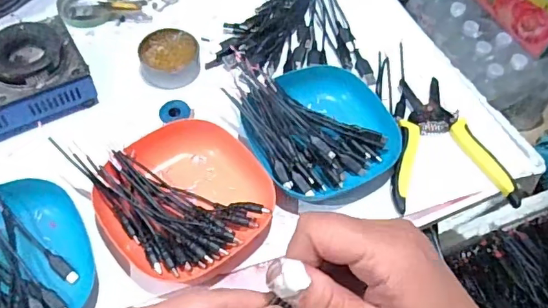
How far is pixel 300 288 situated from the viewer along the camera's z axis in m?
0.227

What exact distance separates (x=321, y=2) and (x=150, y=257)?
0.359 m

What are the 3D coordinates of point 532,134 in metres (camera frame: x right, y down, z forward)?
(0.583, -0.043, 1.111)

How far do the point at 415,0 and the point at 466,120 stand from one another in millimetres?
696

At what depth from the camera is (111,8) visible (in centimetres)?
56.9

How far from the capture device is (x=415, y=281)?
0.218 meters

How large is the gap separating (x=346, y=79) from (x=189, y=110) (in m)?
0.167

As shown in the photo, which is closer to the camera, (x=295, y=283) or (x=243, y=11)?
(x=295, y=283)

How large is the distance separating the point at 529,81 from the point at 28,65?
2.969 ft

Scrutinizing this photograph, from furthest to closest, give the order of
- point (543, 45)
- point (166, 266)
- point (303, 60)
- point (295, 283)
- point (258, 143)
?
1. point (543, 45)
2. point (303, 60)
3. point (258, 143)
4. point (166, 266)
5. point (295, 283)

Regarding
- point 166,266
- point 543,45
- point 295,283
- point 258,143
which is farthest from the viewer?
point 543,45

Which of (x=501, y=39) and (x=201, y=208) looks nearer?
(x=201, y=208)

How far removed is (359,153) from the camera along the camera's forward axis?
0.477m

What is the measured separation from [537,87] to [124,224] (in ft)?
2.989

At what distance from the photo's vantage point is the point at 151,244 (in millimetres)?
415

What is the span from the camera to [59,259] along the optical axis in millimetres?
410

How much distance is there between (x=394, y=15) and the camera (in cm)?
60.3

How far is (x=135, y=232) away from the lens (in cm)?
41.9

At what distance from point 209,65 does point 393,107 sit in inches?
8.07

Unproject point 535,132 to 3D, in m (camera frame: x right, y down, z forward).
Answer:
(0.587, -0.049, 1.109)

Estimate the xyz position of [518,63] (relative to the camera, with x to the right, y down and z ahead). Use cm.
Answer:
(46.9, -17.3, 94.6)

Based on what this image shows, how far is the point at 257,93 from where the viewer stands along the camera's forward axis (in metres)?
0.483

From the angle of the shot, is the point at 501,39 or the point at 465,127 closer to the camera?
the point at 465,127
